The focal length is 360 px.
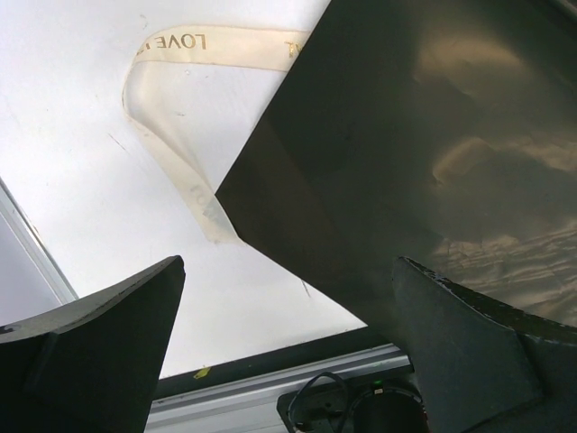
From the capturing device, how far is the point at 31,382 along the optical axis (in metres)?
0.06

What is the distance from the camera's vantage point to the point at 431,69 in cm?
22.6

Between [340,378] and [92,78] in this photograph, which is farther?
[340,378]

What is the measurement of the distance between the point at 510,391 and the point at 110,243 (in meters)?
0.32

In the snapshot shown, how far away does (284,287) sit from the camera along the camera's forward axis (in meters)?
0.30

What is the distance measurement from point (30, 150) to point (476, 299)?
336mm

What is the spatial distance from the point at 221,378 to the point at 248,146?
231mm

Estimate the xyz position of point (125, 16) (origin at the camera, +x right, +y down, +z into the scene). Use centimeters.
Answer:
(-11.3, -14.1, 24.0)

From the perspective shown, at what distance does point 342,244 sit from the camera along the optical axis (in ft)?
0.91

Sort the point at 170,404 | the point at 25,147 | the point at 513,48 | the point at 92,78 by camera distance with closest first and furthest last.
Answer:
1. the point at 513,48
2. the point at 92,78
3. the point at 25,147
4. the point at 170,404

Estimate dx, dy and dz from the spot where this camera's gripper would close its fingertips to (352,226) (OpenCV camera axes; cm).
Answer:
(4.9, -1.3, 12.3)

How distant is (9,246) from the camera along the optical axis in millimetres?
327

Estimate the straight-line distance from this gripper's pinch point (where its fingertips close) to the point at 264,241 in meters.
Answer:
0.14

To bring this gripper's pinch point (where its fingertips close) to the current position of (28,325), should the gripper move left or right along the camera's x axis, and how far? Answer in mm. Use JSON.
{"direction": "left", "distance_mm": 56}

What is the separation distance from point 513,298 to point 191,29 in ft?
1.01

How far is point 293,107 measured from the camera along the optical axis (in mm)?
247

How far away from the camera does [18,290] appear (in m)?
0.34

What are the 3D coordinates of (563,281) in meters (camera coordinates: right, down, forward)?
(0.204, 0.045, 0.262)

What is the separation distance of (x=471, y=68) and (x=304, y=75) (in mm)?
106

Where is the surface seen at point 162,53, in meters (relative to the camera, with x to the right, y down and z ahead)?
(-0.090, -0.118, 0.246)

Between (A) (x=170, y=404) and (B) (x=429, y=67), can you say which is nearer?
(B) (x=429, y=67)

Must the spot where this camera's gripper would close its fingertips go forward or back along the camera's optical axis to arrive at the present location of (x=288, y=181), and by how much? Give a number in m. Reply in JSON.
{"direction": "forward", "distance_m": 0.117}

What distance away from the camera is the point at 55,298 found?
34.3 cm

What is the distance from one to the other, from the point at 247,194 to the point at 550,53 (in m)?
0.22

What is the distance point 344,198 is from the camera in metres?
0.27

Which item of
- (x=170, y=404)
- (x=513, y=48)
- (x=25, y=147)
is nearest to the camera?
(x=513, y=48)
